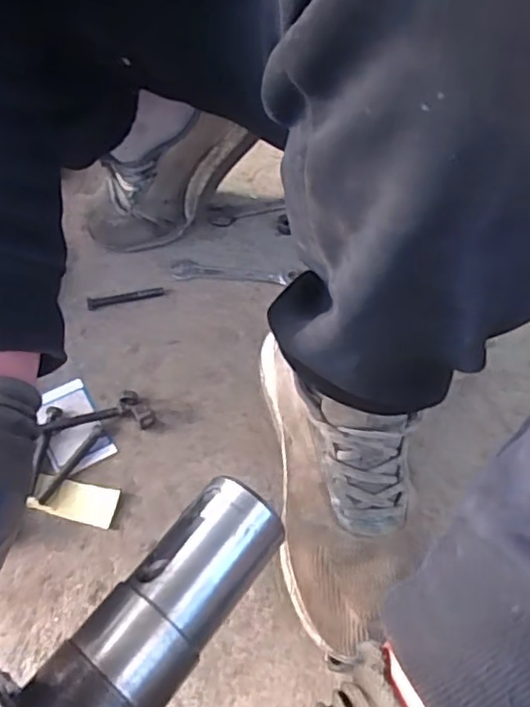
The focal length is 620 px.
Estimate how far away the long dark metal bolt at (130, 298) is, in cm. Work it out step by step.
Opposite edges: (87, 305), (166, 293)
Actual size across the line of sight ≈ 8.8 cm
Size in pixels = √((166 − 87)² + (305 − 293)²) = 80 px
Distance from the camera = focal length × actual size ÷ size in pixels = 620 × 8.8 ÷ 80 = 68.2 cm
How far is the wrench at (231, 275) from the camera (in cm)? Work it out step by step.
Opposite edges: (170, 269), (296, 275)
Actual size across the line of sight ≈ 14.5 cm
Size in pixels = √((296 − 170)² + (275 − 269)²) = 126 px
Distance from the camera = focal length × actual size ÷ size in pixels = 620 × 14.5 ÷ 126 = 71.3 cm
